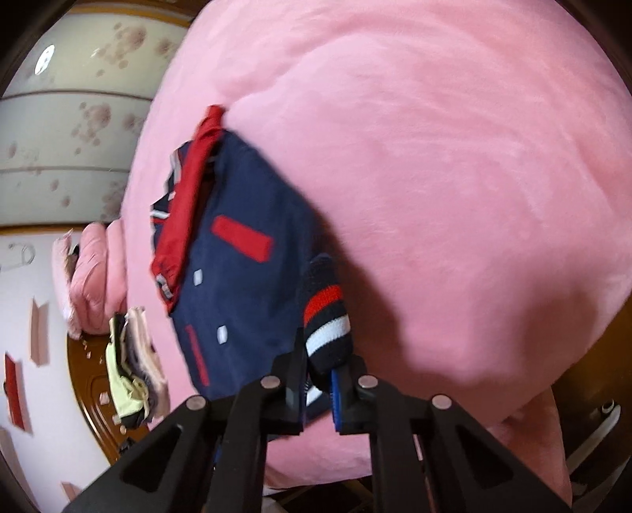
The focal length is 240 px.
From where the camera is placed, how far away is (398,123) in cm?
10.4

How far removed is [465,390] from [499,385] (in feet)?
0.060

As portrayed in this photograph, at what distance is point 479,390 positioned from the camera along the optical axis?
0.288ft

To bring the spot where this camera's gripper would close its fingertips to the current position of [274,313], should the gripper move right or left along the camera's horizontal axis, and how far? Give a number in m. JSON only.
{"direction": "left", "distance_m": 0.029}

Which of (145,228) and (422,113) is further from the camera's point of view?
(145,228)

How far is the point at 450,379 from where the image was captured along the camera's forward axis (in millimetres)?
97

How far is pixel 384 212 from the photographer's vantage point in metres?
0.114

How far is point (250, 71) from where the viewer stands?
0.186m

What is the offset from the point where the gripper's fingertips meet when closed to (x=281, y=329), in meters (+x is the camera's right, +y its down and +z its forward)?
(-0.025, 0.003, 0.029)

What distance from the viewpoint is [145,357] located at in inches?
19.10

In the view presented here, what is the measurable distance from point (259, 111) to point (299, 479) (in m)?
0.353

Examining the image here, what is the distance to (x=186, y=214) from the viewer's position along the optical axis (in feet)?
0.821

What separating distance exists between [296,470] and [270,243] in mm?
214

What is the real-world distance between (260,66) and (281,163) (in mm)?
133

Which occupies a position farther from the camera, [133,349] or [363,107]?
[133,349]

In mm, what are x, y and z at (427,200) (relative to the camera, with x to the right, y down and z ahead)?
(51, -32, 100)

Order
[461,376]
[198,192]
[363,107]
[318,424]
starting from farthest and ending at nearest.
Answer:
[198,192] > [318,424] > [363,107] > [461,376]

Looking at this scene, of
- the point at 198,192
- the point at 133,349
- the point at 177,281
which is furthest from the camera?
the point at 133,349

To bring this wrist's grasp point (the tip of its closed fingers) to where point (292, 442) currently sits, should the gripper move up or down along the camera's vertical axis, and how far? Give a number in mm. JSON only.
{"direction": "down", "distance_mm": 112}

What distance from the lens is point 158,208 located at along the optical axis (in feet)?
1.096

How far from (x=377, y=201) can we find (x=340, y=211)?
0.075 feet

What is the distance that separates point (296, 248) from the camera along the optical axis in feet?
0.479

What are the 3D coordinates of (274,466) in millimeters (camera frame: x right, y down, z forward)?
(-45, 212, 198)

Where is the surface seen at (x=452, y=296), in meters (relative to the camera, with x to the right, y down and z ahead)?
(0.060, 0.012, 0.095)

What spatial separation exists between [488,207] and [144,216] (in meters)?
0.745

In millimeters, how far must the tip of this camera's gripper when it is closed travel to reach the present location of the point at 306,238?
56
